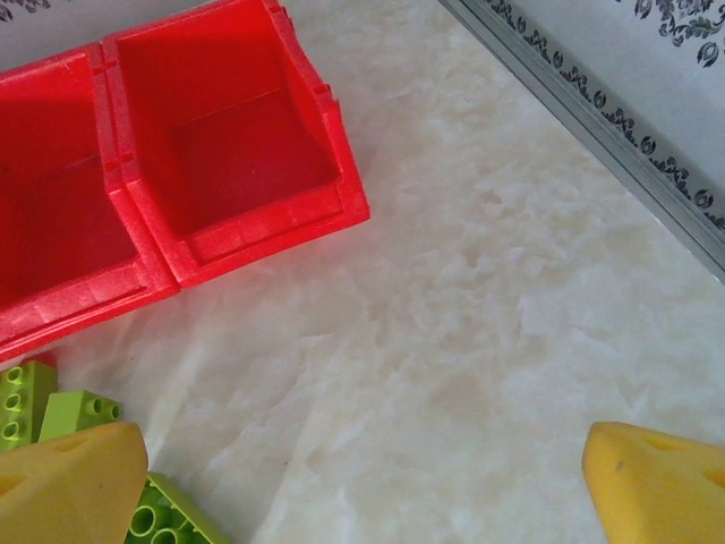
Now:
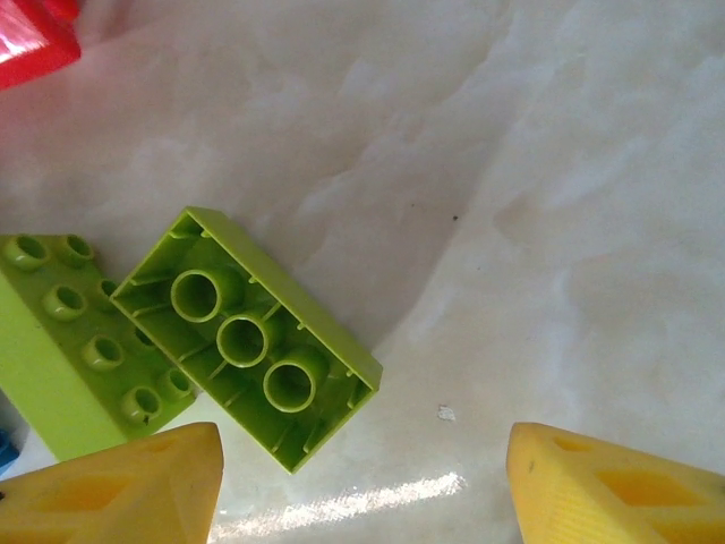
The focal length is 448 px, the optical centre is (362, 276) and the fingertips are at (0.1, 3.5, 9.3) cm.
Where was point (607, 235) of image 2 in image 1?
[362, 462]
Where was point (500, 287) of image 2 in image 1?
[311, 499]
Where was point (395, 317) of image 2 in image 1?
[256, 525]
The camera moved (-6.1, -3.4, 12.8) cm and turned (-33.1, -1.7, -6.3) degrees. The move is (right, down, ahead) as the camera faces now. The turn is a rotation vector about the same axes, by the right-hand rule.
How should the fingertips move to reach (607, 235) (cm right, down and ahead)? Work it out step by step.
Same point in image 1: (362, 462)
Lens distortion: small
Corrected for the turn = (362, 462) rotated by (33.1, 1.7, 6.3) degrees = (370, 193)
Parallax in x = 370 - 607 = -237 px
Pixels from centre = 370 - 362 = 8 px
Depth = (focal length * move right - pixels from centre * move ahead) / parallax = (448 * (-6.1) - 8 * 12.8) / (-237) = (-2732.8 - 102.4) / (-237) = -2835.2 / (-237) = 12.0 cm
Right of the camera = (x - centre x) * depth / focal length = (607 - 362) * 12.0 / 448 = 6.6 cm
Down from the camera = (y - centre y) * depth / focal length = (235 - 276) * 12.0 / 448 = -1.1 cm
From the fingertips = (right, down, depth) - fingertips = (6.6, -1.1, 12.0) - (0.1, 3.5, 9.3) = (6.5, -4.6, 2.7) cm
Between the fingers? no
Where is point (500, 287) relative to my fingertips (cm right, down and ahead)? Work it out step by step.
Same point in image 1: (311, 499)
Lens distortion: small
Corrected for the turn = (311, 499) rotated by (33.1, 1.7, 6.3) degrees = (321, 219)
Parallax in x = 321 - 500 = -179 px
Pixels from centre = 321 - 362 = -41 px
Depth = (focal length * move right - pixels from centre * move ahead) / parallax = (448 * (-6.1) - (-41) * 12.8) / (-179) = (-2732.8 - (-524.8)) / (-179) = -2208 / (-179) = 12.3 cm
Right of the camera = (x - centre x) * depth / focal length = (500 - 362) * 12.3 / 448 = 3.8 cm
Down from the camera = (y - centre y) * depth / focal length = (287 - 276) * 12.3 / 448 = 0.3 cm
From the fingertips = (right, down, depth) - fingertips = (3.8, 0.3, 12.3) - (0.1, 3.5, 9.3) = (3.7, -3.2, 3.0) cm
Between the fingers? no
